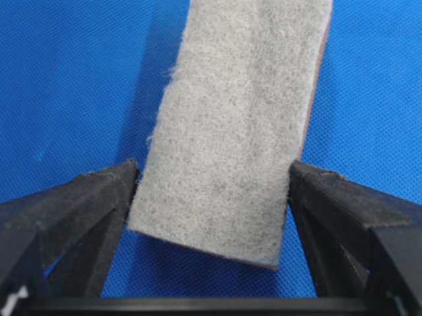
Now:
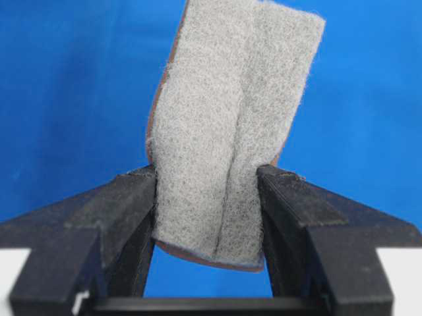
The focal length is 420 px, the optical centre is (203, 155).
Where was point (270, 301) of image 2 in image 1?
on the gripper
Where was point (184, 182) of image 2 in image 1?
moved
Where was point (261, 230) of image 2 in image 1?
moved
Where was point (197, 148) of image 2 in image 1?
moved
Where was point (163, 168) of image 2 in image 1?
moved
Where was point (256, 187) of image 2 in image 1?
moved
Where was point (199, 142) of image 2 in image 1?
moved
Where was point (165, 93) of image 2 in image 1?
moved
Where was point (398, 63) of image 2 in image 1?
out of view
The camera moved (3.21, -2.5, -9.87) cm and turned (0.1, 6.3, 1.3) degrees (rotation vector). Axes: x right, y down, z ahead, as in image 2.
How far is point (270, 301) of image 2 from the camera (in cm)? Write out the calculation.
Same point in image 1: it moves with the camera, so can't triangulate
Estimated depth ≈ 8.0 cm
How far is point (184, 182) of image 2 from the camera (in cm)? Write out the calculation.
Same point in image 1: it moved, so can't triangulate
Estimated depth ≈ 14.6 cm
